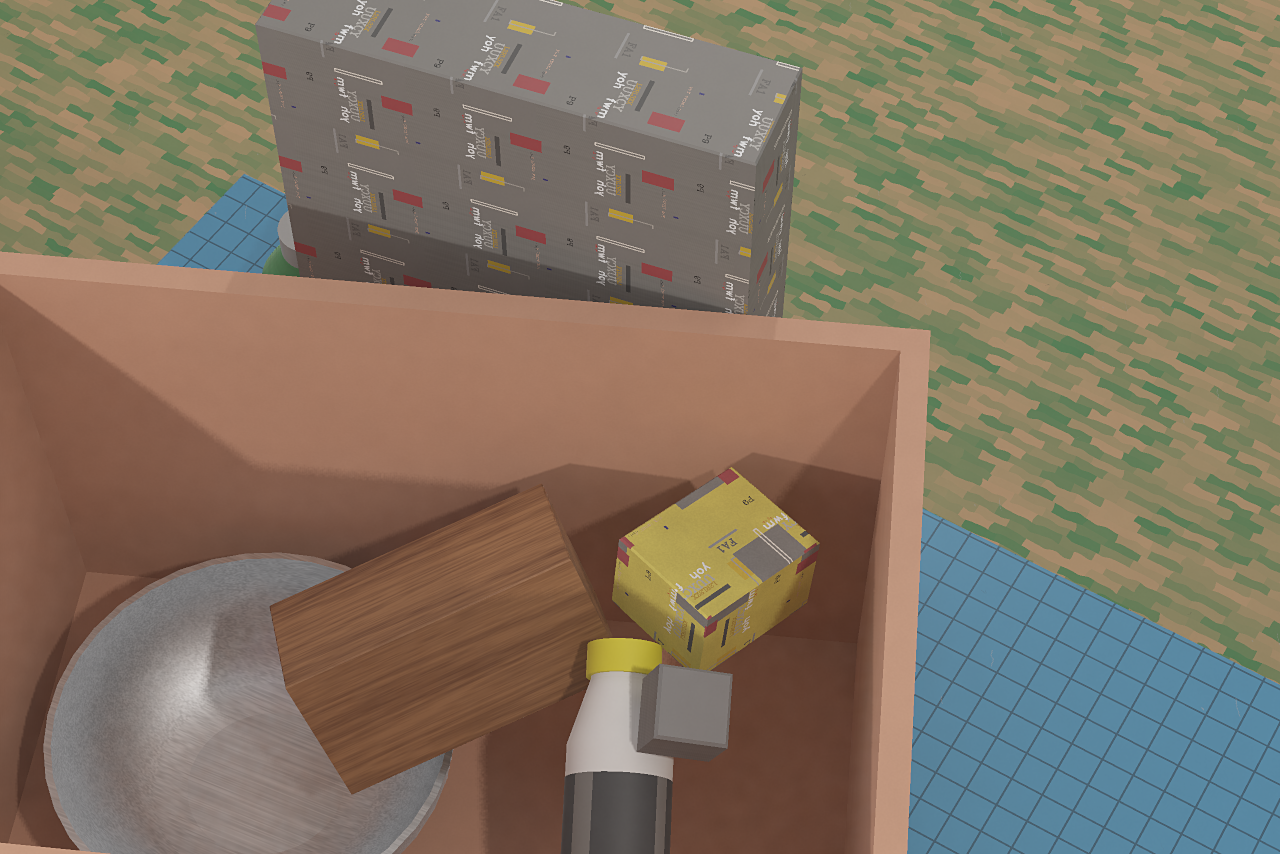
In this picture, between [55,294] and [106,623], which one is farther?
[106,623]

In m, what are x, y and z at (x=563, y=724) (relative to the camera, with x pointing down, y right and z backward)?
(0.132, -0.034, -1.054)

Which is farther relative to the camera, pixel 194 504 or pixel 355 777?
pixel 194 504

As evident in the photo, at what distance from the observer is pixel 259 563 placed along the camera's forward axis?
1041mm

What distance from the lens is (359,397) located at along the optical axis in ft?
3.168

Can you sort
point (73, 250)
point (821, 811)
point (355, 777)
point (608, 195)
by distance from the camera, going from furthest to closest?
point (73, 250) > point (821, 811) > point (355, 777) > point (608, 195)

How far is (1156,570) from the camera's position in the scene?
1.830m

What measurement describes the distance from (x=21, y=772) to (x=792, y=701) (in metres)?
0.339

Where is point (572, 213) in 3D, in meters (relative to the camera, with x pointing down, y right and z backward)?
(-0.082, -0.026, -0.906)

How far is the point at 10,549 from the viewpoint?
0.988 meters

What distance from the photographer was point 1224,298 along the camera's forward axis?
1.989m

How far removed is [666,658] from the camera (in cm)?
107.4

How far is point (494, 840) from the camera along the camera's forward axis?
1.020m

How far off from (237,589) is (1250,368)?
1131mm

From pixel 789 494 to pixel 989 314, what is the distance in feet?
3.357

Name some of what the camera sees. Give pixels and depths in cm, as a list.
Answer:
- box [714, 571]: 91.9 cm
- block [440, 639]: 93.5 cm

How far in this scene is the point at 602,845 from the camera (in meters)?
0.902

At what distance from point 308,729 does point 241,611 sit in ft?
0.198
